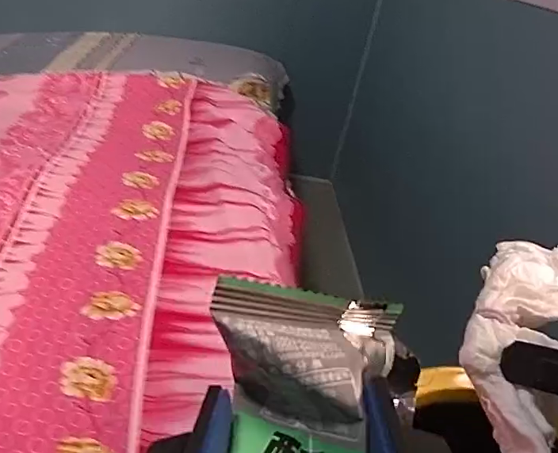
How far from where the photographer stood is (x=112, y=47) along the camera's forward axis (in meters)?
1.387

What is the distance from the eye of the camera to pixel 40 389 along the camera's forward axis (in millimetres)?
357

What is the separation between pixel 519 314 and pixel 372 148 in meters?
1.306

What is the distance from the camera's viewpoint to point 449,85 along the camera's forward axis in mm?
983

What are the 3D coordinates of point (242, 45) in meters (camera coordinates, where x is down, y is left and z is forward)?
(-0.643, 0.129, 1.644)

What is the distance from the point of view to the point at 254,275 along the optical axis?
0.536 meters

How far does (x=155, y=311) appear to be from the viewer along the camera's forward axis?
460mm

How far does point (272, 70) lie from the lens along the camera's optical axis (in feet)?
4.958

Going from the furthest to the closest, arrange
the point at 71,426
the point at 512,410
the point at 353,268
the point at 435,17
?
the point at 353,268, the point at 435,17, the point at 71,426, the point at 512,410

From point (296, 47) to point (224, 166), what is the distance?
1.098 meters

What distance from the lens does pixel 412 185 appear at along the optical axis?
1122 millimetres

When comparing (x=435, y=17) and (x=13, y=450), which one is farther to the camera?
(x=435, y=17)

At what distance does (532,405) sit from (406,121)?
1122 millimetres

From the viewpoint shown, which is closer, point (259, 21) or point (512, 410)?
point (512, 410)

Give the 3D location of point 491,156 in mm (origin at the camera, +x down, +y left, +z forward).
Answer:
(-128, -364, 784)

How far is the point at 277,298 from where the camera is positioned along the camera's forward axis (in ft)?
0.422

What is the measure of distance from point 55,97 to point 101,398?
69.0 centimetres

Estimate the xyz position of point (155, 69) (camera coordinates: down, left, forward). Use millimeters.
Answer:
(-419, 324, 1214)

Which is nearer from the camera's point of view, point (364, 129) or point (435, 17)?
point (435, 17)

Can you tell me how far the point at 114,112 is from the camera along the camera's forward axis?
0.838 metres

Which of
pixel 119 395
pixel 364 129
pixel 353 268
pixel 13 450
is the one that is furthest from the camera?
pixel 364 129

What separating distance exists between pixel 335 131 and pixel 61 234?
141.8 cm

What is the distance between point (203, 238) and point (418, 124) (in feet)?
2.439
